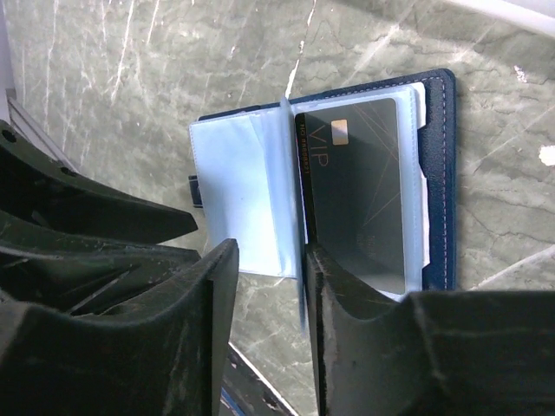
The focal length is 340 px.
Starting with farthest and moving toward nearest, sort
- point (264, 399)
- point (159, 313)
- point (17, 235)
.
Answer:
1. point (264, 399)
2. point (17, 235)
3. point (159, 313)

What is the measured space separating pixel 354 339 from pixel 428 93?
0.362 feet

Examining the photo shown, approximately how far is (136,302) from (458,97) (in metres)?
0.130

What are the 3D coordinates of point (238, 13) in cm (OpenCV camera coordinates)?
(-2.5, -10.8, 19.0)

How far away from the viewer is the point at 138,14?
254mm

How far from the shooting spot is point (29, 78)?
1.482ft

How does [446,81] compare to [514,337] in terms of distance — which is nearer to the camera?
[514,337]

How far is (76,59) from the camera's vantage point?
343 mm

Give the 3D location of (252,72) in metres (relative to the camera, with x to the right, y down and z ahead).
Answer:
(-0.018, -0.076, 0.194)

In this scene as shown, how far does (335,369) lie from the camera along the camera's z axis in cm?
6.6

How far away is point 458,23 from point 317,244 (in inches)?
3.84

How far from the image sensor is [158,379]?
59mm

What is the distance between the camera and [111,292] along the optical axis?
0.186 metres

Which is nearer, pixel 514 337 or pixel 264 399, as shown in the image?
pixel 514 337

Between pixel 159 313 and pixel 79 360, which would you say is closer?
pixel 79 360

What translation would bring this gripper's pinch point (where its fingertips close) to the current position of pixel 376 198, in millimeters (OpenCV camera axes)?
(42, -20, -6)

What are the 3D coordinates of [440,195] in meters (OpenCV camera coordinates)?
(0.062, -0.004, 0.134)

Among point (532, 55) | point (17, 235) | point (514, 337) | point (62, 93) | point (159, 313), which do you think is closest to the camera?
point (514, 337)

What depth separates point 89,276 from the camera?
177 millimetres

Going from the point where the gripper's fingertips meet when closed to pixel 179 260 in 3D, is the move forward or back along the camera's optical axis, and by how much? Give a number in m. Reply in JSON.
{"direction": "forward", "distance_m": 0.051}

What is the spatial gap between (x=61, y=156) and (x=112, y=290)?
34.5cm

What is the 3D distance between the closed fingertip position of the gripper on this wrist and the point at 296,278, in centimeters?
5.2

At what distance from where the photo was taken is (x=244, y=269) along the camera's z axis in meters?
0.209

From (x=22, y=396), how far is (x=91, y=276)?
6.48 inches

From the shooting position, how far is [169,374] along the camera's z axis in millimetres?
62

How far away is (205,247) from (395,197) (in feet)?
0.573

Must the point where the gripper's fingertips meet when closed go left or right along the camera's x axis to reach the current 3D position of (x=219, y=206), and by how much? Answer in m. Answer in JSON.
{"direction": "left", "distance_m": 0.035}
